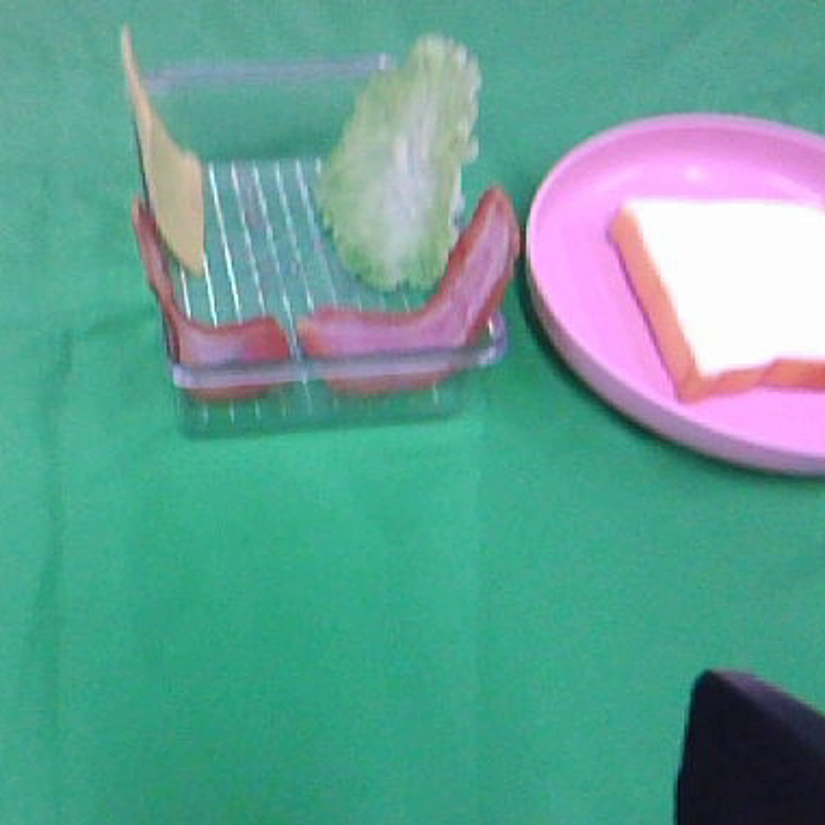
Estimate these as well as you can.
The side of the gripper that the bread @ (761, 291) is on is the right.
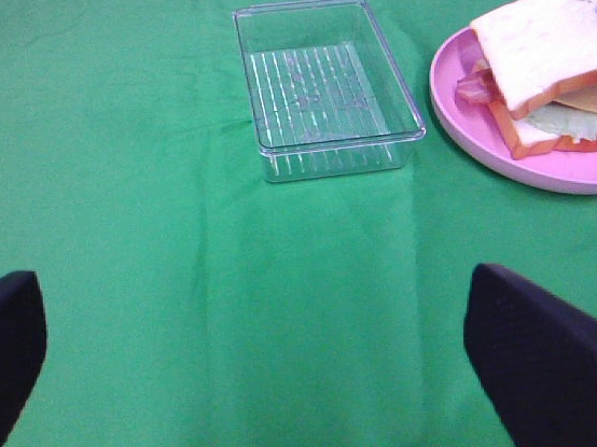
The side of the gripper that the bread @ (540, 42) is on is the right.
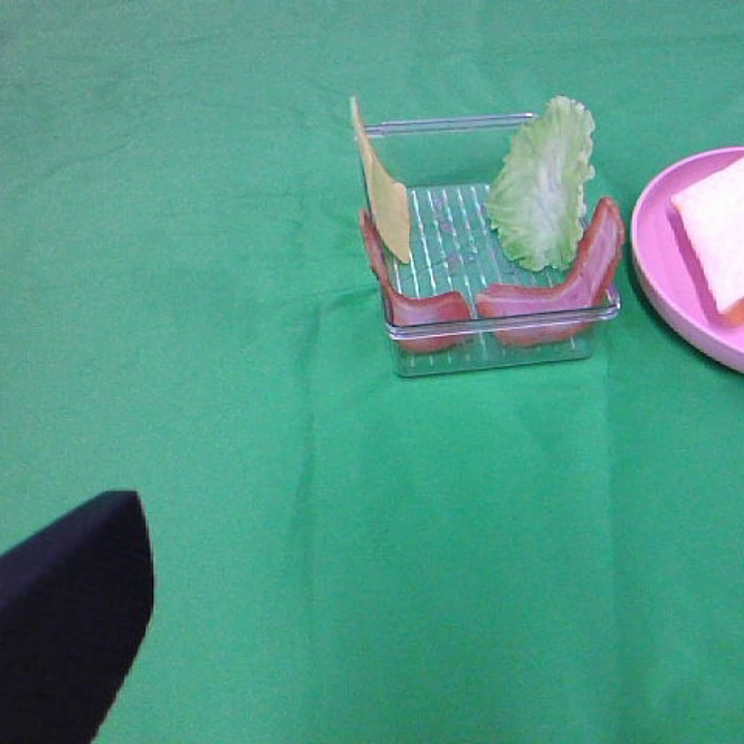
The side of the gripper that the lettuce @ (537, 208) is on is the right.
